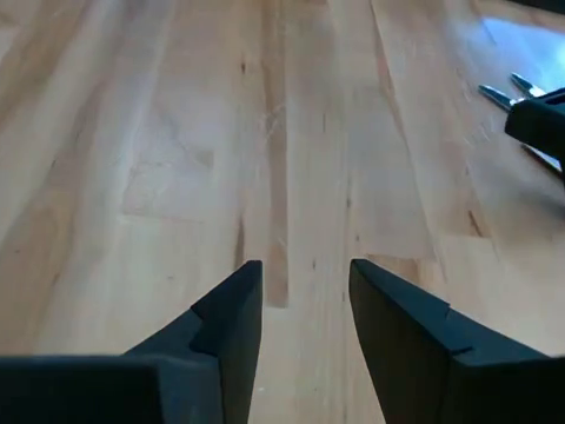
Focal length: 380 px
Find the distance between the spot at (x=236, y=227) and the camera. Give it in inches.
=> approx. 7.9in
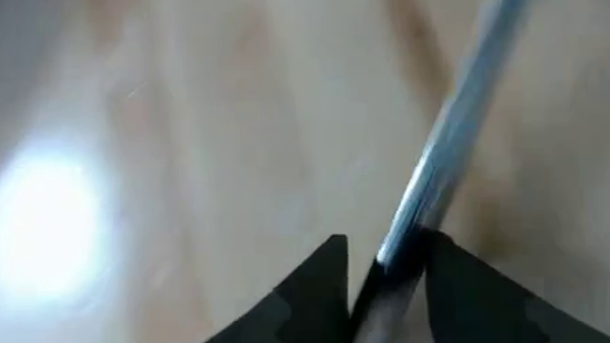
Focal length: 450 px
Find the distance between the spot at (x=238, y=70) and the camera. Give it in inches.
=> approx. 5.8in
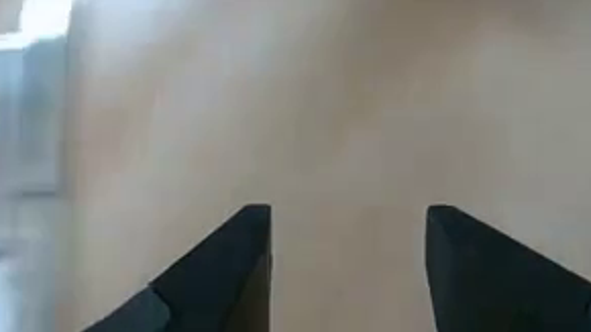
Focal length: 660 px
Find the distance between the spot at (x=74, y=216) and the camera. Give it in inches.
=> approx. 10.3in
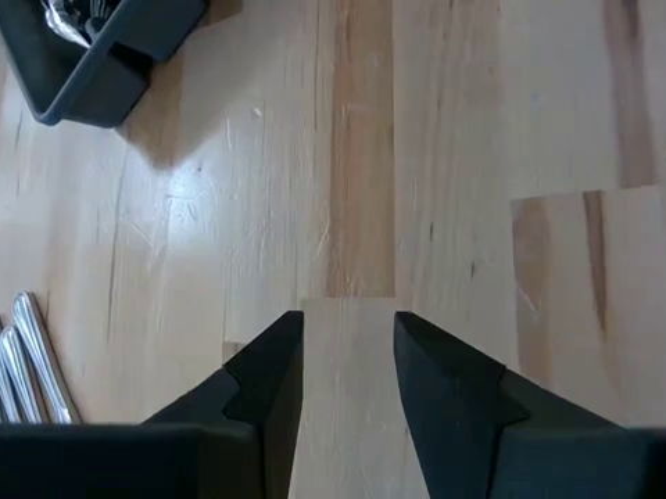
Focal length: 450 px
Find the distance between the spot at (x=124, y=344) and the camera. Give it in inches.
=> approx. 9.7in
